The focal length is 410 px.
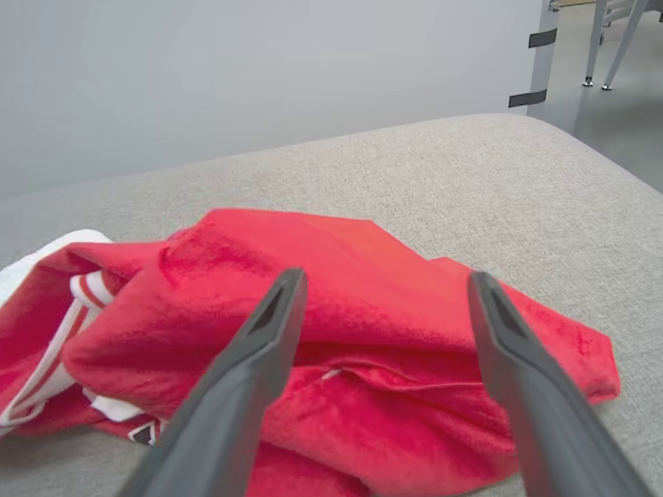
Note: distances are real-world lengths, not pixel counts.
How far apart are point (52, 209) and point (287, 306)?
1.310 ft

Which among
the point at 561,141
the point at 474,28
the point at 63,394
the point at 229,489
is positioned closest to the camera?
the point at 229,489

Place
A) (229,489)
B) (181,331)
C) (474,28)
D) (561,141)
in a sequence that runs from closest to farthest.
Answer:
(229,489) → (181,331) → (561,141) → (474,28)

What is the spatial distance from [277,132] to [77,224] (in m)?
0.370

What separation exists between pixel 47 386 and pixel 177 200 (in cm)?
21.6

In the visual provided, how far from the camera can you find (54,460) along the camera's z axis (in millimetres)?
202

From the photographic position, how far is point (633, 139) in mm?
1194

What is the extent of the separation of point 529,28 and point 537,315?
583 mm

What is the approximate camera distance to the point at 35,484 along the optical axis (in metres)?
0.195

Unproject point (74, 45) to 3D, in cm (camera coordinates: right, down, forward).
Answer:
(-34.7, -27.5, 56.9)

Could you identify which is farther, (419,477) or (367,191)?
(367,191)

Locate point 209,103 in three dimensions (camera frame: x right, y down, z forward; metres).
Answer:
(-0.185, -0.221, 0.633)

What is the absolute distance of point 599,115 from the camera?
1351 millimetres

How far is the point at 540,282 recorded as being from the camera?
0.242 metres

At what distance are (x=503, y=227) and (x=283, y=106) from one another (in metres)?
0.459

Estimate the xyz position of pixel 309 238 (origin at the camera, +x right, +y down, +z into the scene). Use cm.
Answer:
(-0.9, -0.4, 17.1)

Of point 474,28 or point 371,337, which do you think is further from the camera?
point 474,28

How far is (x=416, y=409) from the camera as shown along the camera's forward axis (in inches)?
6.37

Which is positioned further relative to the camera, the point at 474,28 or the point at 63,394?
the point at 474,28

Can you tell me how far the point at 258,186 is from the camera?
0.375m

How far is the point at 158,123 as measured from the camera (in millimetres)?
646

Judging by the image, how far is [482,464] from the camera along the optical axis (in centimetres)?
16.2

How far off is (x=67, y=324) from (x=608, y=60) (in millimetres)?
2103
